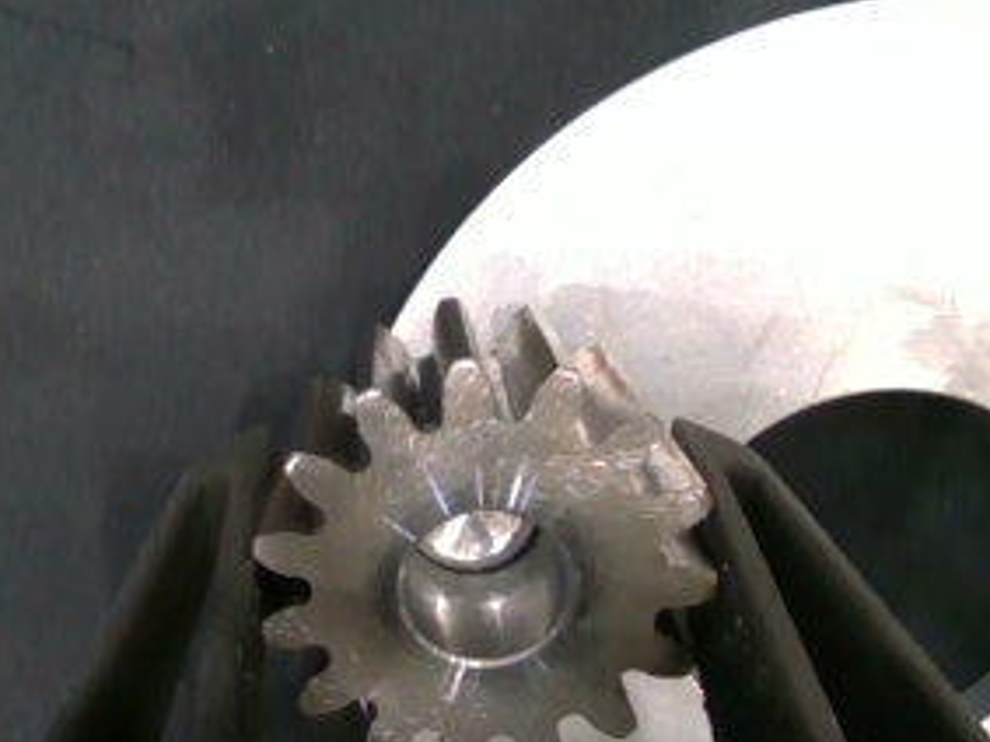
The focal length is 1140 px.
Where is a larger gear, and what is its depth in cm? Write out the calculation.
Location: (498, 561)
Opposite edges: (372, 718), (622, 381)
Size in the image = √((622 - 372)² + (718 - 381)²) = 420 px
True size ≈ 3.9 cm
Distance = focal length · true size / size in the image = 1140 · 3.9 / 420 = 10.6 cm
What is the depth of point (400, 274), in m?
0.143
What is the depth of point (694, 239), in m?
0.127
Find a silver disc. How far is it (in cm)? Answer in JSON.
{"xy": [823, 218], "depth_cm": 12.5}
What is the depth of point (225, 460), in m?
0.115
